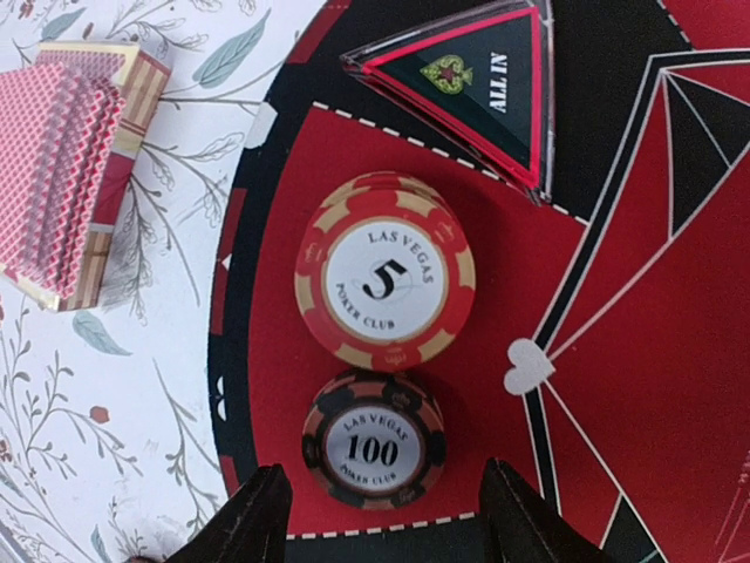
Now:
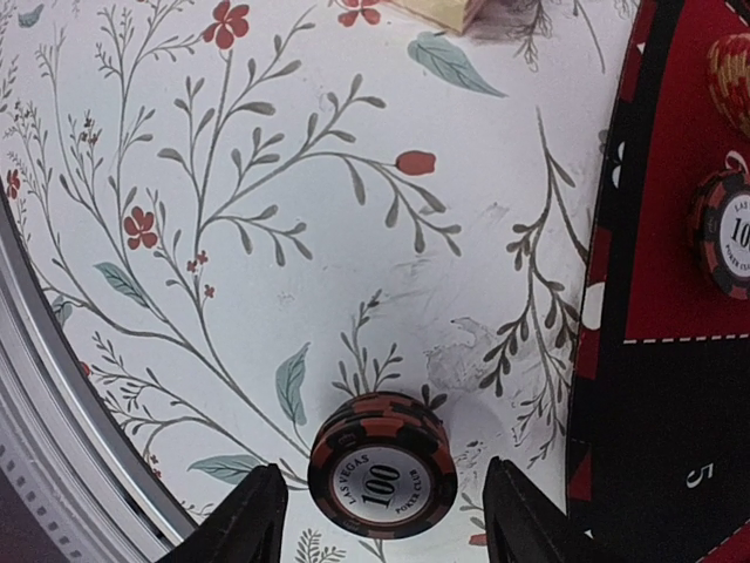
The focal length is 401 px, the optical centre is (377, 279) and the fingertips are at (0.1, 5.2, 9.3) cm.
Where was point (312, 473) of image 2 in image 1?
out of view
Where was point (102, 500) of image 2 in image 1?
out of view
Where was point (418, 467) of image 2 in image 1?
out of view
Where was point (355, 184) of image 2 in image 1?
[77, 430]
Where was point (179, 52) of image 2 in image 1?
out of view
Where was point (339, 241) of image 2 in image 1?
[84, 465]
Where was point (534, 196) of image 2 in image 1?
[171, 432]
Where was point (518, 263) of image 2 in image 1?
[178, 481]
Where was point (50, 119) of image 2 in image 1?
out of view
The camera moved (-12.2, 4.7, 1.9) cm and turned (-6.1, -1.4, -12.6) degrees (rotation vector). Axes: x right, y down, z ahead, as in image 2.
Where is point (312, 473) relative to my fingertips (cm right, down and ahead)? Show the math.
Same point in image 1: out of view, so can't triangulate
Estimated depth ≈ 9.6 cm
Right of the camera ≈ -1.7 cm
Down from the camera ≈ 5.1 cm
Offset = (right, down, depth) - fingertips = (-1.7, 5.1, 9.6) - (0.1, 5.2, 9.3) = (-1.8, -0.1, 0.3) cm
Would closing now pinch that exact spot? yes
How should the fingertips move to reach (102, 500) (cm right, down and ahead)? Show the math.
Same point in image 1: out of view, so can't triangulate
Estimated depth ≈ 14.3 cm
Right of the camera ≈ -13.5 cm
Down from the camera ≈ 10.8 cm
Offset = (right, down, depth) - fingertips = (-13.5, 10.8, 14.3) - (0.1, 5.2, 9.3) = (-13.6, 5.6, 5.0) cm
Would closing now pinch that exact spot? no
